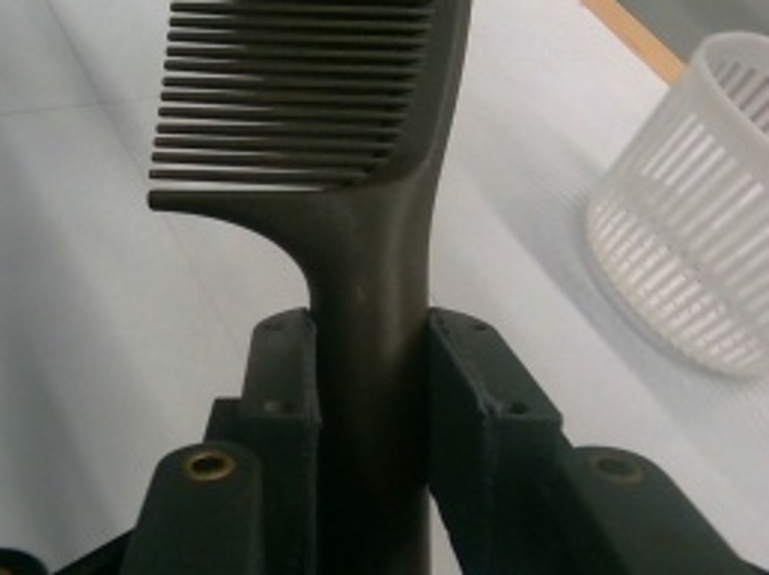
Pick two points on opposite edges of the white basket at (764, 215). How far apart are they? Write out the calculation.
True size: about 15.1 cm
Edges: (764, 40), (764, 370)
Size in pixels = 370 - 40 = 330 px
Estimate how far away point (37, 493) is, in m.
0.191
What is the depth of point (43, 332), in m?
0.220
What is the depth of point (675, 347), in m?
0.299
